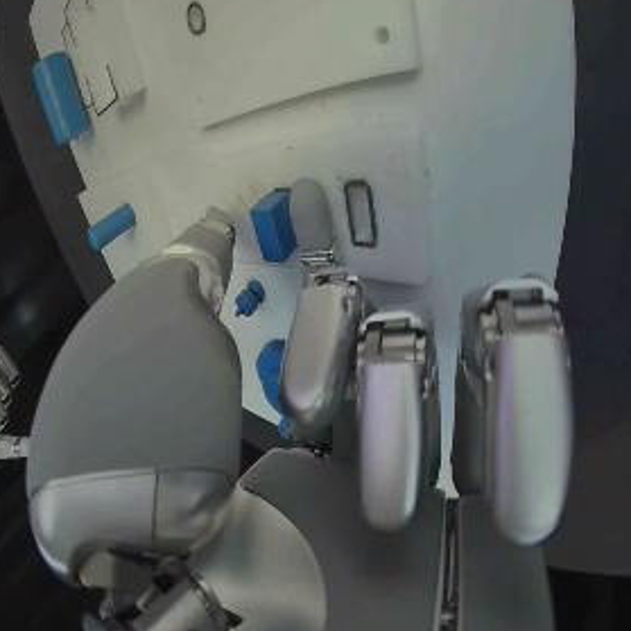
Between the surface at (268,80) and the surface at (279,295), the lens is nearest to the surface at (268,80).
The small blue block at (270,222) appears at a camera distance of 12.4 cm.
Between the surface at (541,222) and the surface at (268,301), the one that comes first in depth is the surface at (541,222).
The surface at (396,80) has a depth from the camera of 9.1 cm.
The range from the camera to the surface at (557,200) is 8.6 cm.
In camera coordinates, the surface at (245,136) has a depth of 13.4 cm.
Straight-line distance, the surface at (279,295) to the small blue block at (270,222): 6.7 cm.
